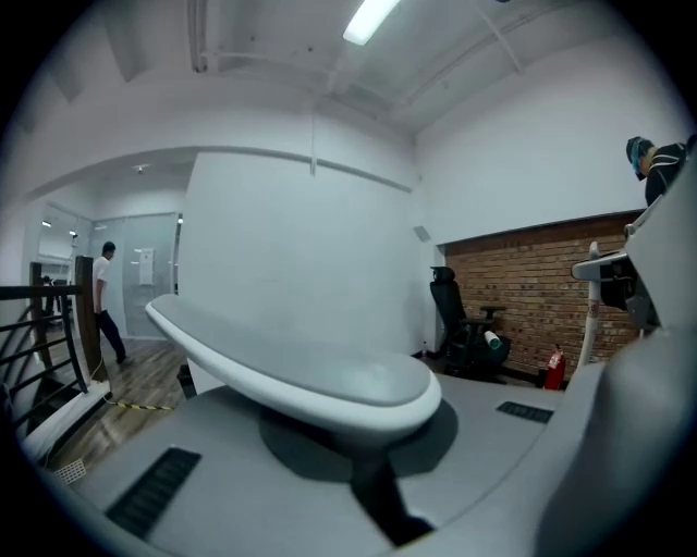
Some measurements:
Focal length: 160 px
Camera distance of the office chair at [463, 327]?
approx. 1.11 m
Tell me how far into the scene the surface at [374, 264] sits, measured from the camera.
approx. 1.58 m
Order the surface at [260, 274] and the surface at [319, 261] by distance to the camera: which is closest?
the surface at [260, 274]
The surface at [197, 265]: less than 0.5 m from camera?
no
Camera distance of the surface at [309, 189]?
approx. 1.30 m
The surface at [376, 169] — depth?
approx. 1.58 m
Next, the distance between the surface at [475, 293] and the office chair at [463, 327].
approx. 0.63 m
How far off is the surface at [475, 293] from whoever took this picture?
approx. 1.50 m
